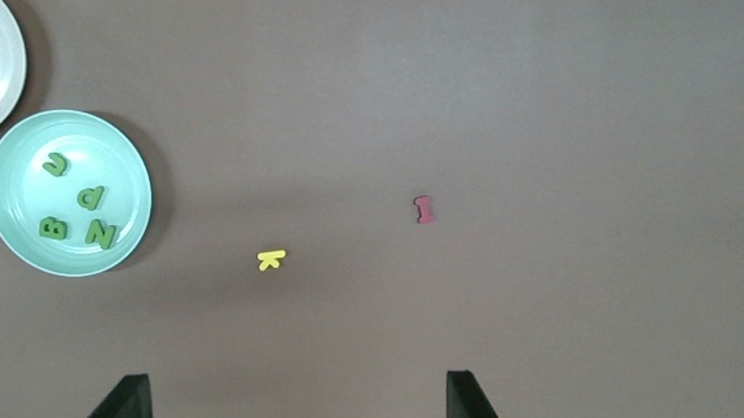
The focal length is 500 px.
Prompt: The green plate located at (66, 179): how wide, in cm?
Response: roughly 19.7 cm

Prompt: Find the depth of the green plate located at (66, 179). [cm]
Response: roughly 60.2 cm

